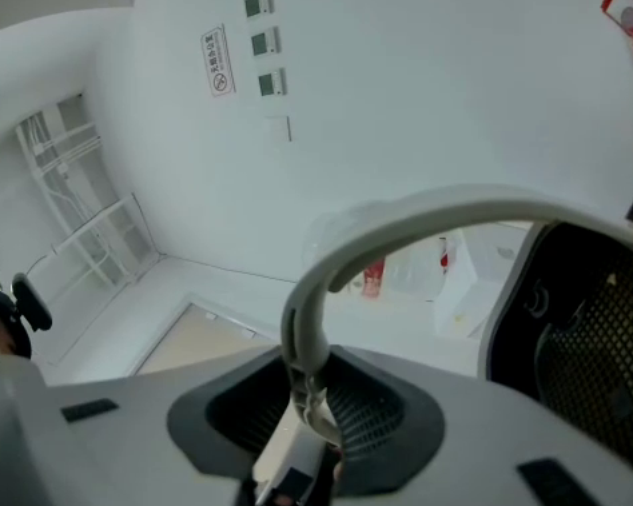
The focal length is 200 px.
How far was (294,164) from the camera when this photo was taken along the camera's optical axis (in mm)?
668

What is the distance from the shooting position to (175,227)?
1245mm

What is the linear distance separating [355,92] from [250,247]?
86.9cm

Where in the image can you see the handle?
(407, 228)

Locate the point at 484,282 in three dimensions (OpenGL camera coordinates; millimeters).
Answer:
(383, -69, -387)

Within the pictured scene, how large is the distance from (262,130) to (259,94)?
12.2 centimetres

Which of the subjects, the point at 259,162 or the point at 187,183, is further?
the point at 187,183

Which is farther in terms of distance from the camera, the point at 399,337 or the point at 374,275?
the point at 399,337

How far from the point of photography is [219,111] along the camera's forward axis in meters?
0.606

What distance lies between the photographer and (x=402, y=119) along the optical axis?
46.5cm

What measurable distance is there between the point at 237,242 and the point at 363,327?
32.91 inches

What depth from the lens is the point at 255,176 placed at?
2.465 ft

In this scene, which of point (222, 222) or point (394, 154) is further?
point (222, 222)

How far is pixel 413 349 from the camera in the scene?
2.959 ft

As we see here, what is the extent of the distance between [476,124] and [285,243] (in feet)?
2.762

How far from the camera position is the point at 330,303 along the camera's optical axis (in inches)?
44.52

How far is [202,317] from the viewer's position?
3.992 feet

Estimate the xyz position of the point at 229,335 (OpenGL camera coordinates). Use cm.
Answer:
(-53.0, -51.1, -112.0)
